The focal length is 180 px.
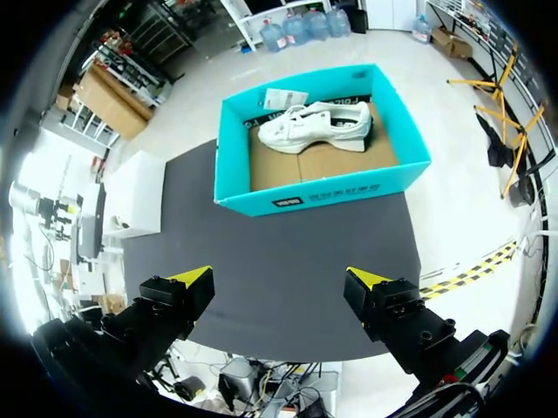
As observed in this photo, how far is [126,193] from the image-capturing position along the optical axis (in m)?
0.521

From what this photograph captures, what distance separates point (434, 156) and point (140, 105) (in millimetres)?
3953

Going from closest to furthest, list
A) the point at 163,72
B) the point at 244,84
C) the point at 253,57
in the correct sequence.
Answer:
the point at 244,84
the point at 253,57
the point at 163,72

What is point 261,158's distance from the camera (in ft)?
1.643

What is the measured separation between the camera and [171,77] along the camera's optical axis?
2.524 meters

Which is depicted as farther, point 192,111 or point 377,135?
point 192,111

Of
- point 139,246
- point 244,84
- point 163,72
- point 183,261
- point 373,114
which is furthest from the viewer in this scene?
point 163,72

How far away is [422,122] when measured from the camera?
1059 millimetres

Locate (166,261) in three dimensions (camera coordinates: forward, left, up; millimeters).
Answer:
(559, 412, -204)

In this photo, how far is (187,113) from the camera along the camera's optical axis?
1.998 meters

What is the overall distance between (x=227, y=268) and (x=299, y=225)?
23.1 cm

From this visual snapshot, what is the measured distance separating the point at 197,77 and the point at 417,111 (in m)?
3.045

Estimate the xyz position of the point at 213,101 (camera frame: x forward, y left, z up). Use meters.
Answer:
(1.869, 0.811, 1.259)

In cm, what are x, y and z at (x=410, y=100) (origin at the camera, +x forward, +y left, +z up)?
(112.0, -113.6, 92.1)

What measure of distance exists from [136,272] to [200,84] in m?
2.628

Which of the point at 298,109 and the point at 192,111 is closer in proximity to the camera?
the point at 298,109

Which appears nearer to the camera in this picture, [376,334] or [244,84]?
[376,334]

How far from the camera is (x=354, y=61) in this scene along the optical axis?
1.388 metres

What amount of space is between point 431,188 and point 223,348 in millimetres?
1452

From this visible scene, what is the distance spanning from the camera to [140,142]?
93.60 inches

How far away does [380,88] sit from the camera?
0.333 m

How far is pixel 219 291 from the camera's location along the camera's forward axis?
46.7cm

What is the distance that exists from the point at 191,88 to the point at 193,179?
101.60 inches
